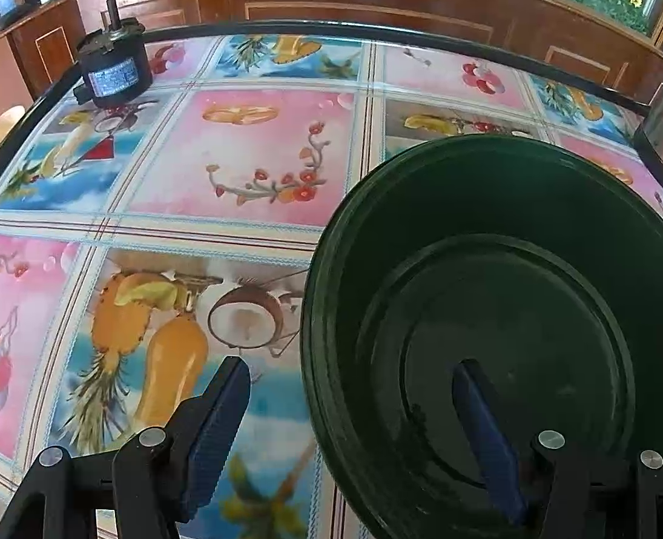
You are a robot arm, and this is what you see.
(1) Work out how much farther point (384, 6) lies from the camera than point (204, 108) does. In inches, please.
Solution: By about 21.7 inches.
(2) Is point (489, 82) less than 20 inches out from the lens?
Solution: Yes.
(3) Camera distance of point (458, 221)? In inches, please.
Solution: About 6.3 inches.
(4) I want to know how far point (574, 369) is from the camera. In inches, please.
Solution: Point (574, 369) sits about 5.7 inches away.
